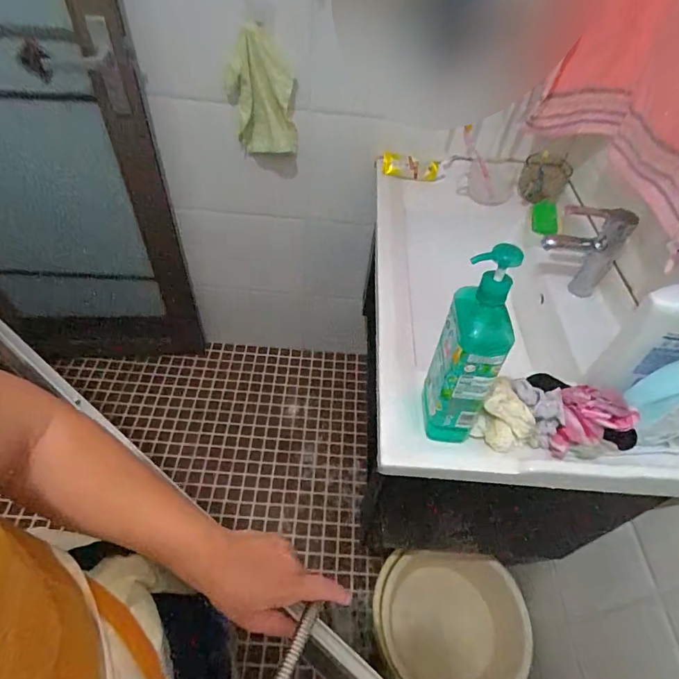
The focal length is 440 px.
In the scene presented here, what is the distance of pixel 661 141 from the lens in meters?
0.67

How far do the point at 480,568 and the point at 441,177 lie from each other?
3.399 ft

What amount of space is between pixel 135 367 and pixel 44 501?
53.78 inches

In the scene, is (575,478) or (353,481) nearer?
(575,478)

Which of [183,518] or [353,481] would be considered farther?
[353,481]

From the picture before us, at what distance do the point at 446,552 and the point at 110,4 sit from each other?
4.783 ft

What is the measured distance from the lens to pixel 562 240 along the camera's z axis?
2.668 ft

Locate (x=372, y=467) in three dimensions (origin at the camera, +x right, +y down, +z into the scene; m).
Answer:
(0.108, 0.418, 1.434)

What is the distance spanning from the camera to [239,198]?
4.271 feet

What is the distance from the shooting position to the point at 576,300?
886 millimetres

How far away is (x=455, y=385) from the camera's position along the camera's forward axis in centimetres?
53.1

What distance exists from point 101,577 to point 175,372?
1.29 m

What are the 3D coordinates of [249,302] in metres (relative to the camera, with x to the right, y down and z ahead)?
(-0.341, -0.141, 1.663)

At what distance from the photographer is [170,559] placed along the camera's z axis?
15.30 inches

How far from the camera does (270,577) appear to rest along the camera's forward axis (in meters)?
0.40

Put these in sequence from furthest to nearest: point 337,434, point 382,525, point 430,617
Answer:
point 337,434, point 382,525, point 430,617

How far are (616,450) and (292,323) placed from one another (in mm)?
1262

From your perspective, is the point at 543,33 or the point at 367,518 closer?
the point at 543,33

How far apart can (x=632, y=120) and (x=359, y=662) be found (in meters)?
0.91

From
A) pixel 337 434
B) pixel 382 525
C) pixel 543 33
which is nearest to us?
pixel 543 33

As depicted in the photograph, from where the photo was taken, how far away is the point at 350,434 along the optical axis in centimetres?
150.1

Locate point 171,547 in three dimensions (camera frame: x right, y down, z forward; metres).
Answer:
(-0.149, 0.184, 0.388)

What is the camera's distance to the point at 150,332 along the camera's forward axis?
170.1 centimetres
